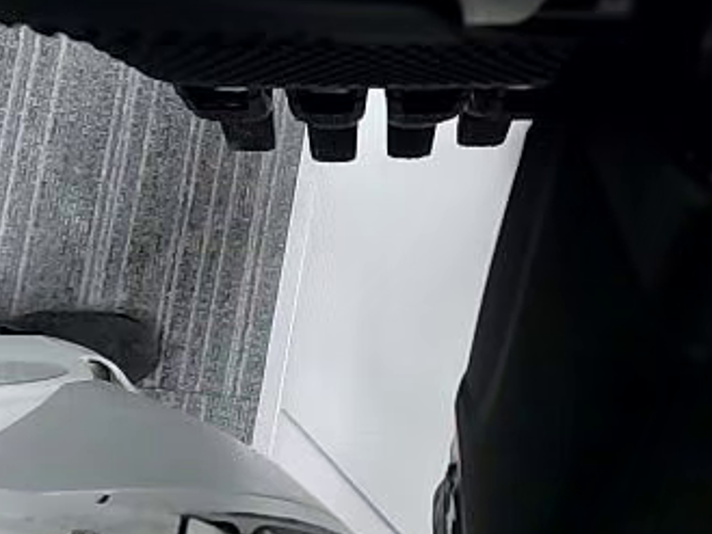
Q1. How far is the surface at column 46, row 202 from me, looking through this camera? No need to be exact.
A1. roughly 0.56 m

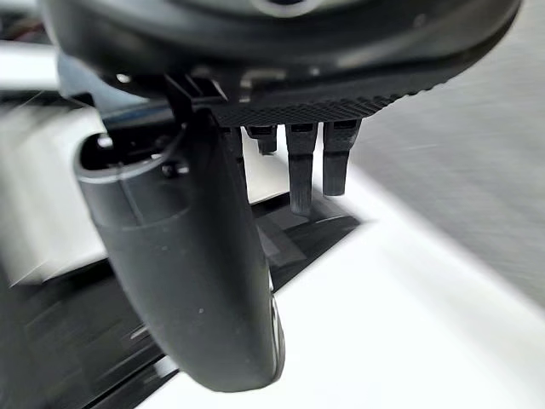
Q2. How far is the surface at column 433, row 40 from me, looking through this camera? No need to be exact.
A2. roughly 0.05 m

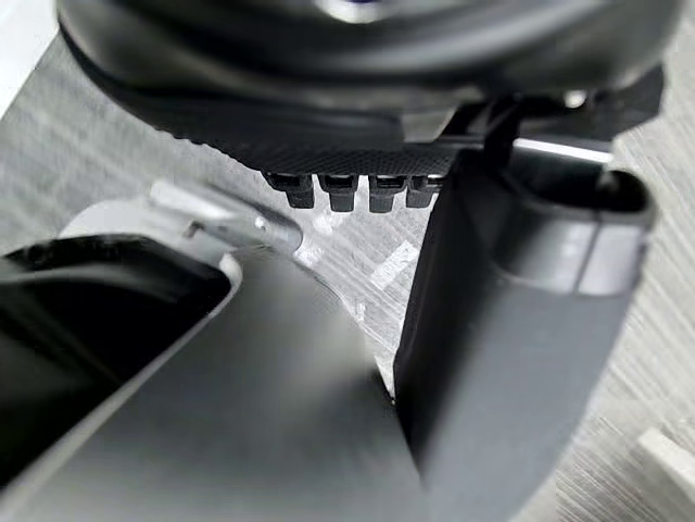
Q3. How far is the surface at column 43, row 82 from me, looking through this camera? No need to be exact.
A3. roughly 0.49 m

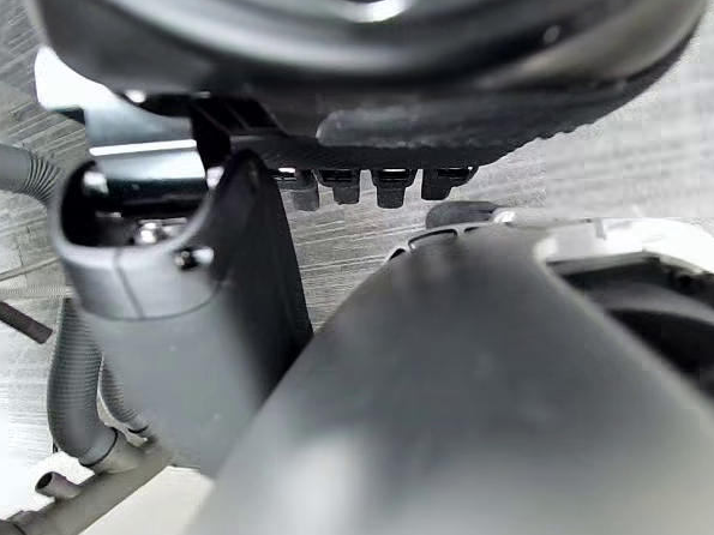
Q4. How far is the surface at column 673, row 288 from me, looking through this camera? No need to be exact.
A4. roughly 0.08 m

